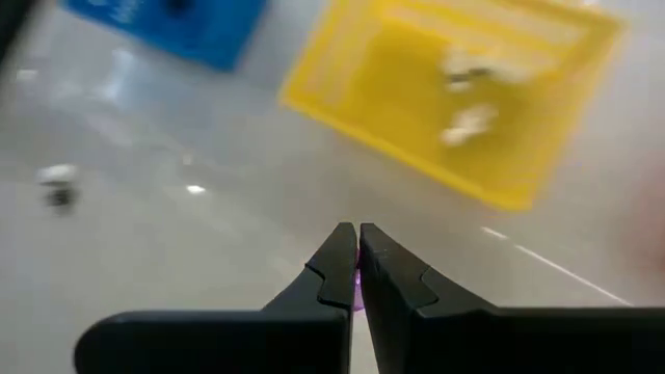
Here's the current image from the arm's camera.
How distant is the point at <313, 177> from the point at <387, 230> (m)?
0.068
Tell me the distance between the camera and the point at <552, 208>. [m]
0.213
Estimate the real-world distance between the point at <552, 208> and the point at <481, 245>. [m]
0.050
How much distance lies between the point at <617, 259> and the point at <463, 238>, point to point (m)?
0.088
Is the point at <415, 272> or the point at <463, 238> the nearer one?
point at <415, 272>
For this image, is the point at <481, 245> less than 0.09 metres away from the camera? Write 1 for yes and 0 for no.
0
